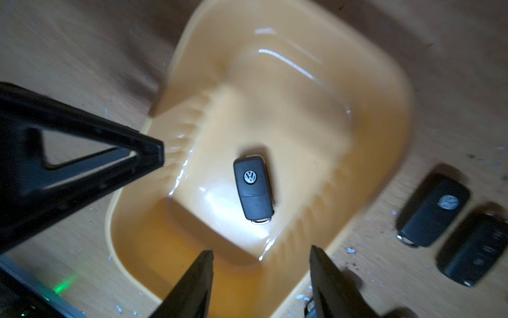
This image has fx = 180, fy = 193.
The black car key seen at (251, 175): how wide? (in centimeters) 3.2 centimeters wide.
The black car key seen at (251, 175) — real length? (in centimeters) It's about 6.9 centimeters long.
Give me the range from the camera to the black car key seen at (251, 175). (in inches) 6.8 inches from the camera.
